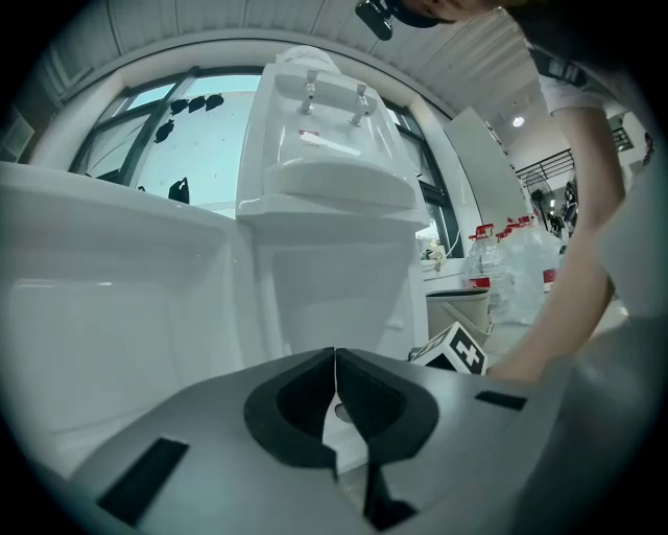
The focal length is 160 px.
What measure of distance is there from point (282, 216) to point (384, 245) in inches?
6.96

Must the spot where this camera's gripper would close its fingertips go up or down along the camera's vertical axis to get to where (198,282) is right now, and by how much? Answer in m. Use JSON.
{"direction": "up", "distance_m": 0.041}

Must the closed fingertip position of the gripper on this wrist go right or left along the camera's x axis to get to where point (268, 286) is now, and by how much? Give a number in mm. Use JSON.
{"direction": "left", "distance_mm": 84}

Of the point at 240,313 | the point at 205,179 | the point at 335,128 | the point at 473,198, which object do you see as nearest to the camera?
the point at 240,313

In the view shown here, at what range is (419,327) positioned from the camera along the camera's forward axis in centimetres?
26.2

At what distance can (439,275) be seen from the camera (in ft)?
2.331

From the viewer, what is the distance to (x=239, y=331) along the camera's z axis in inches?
5.32

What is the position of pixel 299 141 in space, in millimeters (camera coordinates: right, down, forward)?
(-54, -208, 212)

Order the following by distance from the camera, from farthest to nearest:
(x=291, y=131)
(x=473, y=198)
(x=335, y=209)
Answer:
(x=473, y=198) → (x=291, y=131) → (x=335, y=209)

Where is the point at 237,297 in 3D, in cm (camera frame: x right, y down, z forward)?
(-9.3, 2.7, 14.0)

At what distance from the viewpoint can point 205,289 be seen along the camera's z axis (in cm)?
12.8

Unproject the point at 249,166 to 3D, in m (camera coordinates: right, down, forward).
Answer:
(-0.096, -0.120, 0.153)

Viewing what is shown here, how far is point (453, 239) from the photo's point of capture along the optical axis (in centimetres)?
136.4

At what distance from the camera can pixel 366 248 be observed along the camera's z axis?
0.849ft

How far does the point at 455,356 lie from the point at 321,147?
0.334 m

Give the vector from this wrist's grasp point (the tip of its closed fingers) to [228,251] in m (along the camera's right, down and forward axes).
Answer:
(-0.111, -0.071, 0.028)

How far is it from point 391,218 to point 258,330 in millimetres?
221

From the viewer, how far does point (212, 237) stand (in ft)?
0.414

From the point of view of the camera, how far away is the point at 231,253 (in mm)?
140

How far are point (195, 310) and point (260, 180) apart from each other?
0.153 metres

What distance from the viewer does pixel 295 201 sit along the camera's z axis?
161 mm

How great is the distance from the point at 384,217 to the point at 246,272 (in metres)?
0.184

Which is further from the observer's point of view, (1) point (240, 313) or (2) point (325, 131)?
(2) point (325, 131)

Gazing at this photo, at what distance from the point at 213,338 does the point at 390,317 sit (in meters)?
0.314

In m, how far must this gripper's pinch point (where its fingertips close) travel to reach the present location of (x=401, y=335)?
0.238

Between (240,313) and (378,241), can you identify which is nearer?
(240,313)

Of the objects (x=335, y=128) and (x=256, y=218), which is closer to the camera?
(x=256, y=218)
